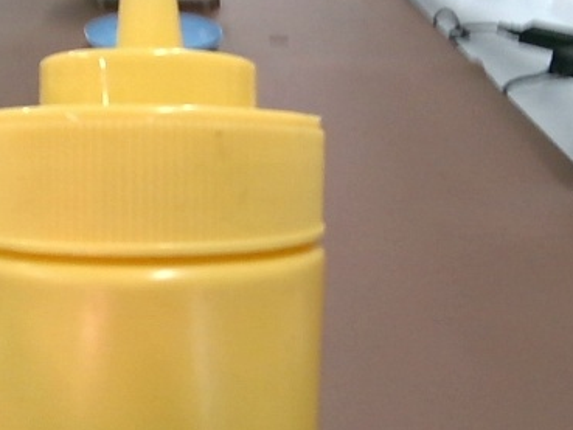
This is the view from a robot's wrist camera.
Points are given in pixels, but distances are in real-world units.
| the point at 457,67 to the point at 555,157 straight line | 28.1 cm |
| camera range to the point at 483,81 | 84.9 cm |
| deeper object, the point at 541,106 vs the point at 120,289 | The point at 541,106 |
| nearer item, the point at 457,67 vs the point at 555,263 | The point at 555,263 |
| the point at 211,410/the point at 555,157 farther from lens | The point at 555,157 |
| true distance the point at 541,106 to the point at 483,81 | 8.9 cm |
